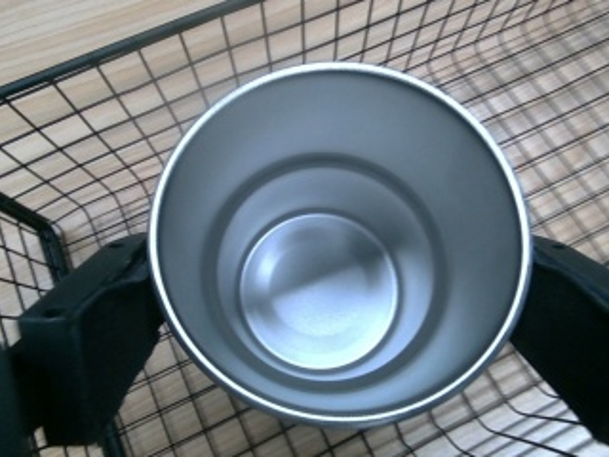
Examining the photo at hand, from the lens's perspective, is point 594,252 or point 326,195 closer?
point 326,195

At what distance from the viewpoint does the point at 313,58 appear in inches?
8.09

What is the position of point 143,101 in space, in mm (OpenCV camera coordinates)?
(-78, -61, 196)

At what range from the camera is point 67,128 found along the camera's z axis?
0.630ft

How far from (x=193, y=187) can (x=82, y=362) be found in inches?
1.62

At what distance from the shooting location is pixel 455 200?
92mm

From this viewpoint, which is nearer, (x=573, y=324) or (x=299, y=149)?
(x=573, y=324)

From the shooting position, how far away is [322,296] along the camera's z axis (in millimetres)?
129

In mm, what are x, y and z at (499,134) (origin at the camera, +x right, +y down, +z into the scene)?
(87, -42, 188)

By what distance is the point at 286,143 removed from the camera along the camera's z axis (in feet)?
0.360

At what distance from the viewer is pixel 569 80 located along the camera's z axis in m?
0.198

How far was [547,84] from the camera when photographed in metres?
0.197

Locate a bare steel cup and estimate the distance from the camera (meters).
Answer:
(324,248), 0.132 meters

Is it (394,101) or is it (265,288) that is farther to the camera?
(265,288)

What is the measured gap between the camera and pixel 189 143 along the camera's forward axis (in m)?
0.082

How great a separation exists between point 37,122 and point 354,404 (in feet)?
0.651

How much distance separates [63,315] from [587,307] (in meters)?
0.081

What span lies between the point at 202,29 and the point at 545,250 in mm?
196
